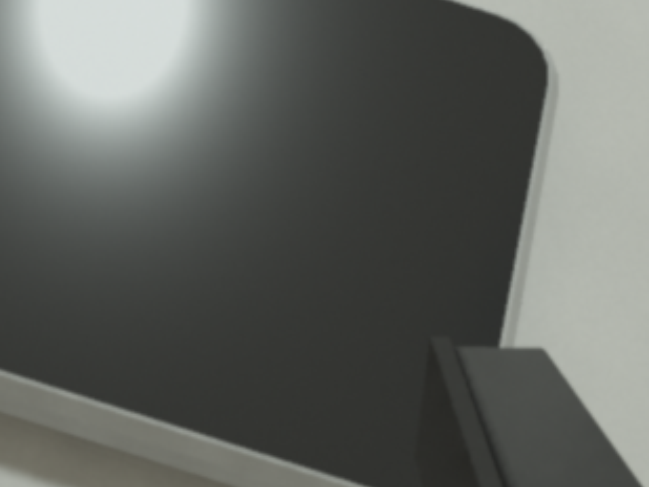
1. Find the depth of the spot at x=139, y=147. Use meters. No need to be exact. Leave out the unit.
0.14
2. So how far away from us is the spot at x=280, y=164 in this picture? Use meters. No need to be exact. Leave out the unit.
0.14
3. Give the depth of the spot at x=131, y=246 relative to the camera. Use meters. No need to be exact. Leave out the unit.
0.13
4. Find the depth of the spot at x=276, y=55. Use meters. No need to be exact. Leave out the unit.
0.15
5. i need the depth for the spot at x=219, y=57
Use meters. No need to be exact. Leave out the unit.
0.15
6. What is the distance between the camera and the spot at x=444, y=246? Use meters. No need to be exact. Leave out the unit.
0.14
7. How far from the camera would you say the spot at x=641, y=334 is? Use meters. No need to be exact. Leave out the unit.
0.15
